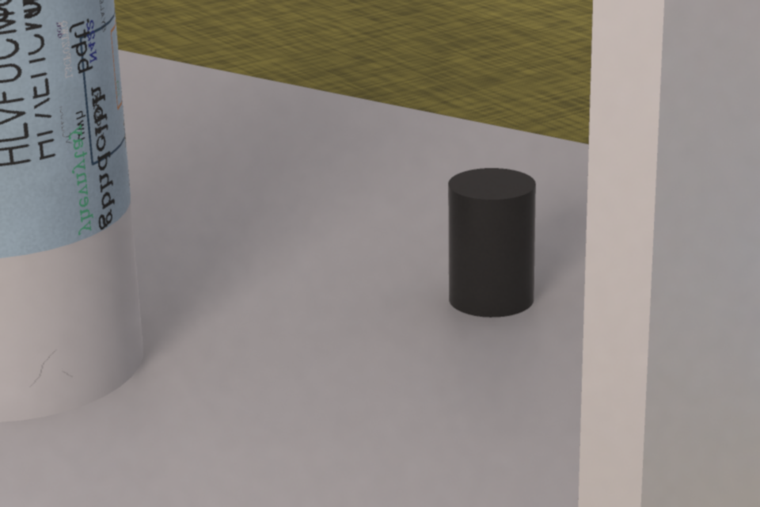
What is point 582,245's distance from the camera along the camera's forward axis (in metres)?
0.468

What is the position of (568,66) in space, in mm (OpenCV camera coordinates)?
(72, -71, 645)

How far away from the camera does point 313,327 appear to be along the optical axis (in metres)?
0.424

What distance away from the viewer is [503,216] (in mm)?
417

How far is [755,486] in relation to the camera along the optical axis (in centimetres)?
23.3

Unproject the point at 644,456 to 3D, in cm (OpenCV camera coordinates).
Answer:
(3.1, 2.4, 19.8)

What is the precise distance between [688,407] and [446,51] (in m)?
0.471

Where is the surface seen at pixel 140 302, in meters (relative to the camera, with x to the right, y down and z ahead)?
(-0.062, 0.013, 0.440)

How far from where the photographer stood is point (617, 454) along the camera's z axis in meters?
0.199

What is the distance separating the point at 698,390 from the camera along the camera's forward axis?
0.207 meters

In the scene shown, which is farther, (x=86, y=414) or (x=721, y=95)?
(x=86, y=414)

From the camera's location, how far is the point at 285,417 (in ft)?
1.256

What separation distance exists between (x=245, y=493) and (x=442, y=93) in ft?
0.954

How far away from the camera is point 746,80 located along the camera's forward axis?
199 mm

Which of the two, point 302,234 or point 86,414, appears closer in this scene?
point 86,414

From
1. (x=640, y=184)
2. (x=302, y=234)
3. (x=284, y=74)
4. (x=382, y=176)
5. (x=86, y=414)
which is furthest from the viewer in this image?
(x=284, y=74)

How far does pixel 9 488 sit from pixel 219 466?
4.4 centimetres

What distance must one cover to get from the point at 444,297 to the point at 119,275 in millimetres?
91

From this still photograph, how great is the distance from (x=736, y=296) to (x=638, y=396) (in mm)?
25

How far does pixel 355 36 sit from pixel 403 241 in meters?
0.231

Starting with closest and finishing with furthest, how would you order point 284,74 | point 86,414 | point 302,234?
point 86,414, point 302,234, point 284,74

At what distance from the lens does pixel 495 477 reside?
1.171 feet

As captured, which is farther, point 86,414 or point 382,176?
point 382,176
